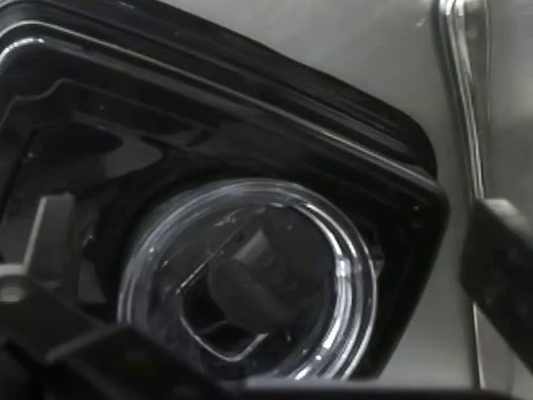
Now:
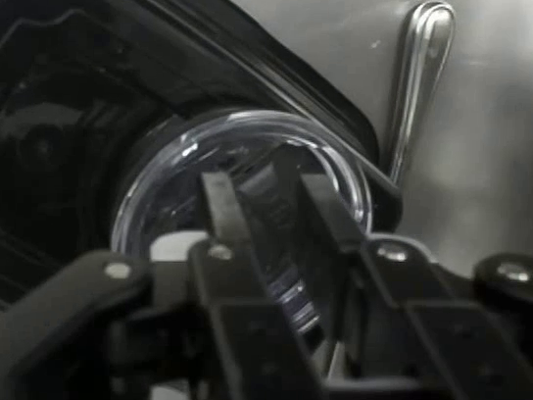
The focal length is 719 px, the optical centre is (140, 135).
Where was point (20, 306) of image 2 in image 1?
on the gripper
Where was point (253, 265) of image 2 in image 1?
on the gripper
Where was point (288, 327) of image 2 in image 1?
on the gripper
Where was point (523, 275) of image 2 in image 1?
on the gripper
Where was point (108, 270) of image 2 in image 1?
on the gripper
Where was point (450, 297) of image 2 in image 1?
on the gripper
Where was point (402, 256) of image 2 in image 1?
on the gripper
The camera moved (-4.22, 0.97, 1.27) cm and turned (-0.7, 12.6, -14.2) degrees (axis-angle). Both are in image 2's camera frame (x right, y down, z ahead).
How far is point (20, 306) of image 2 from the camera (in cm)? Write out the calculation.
In image 1: it moves with the camera, so can't triangulate
Depth ≈ 11.0 cm
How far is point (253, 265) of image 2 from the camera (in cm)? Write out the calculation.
In image 1: it moves with the camera, so can't triangulate
Depth ≈ 12.5 cm
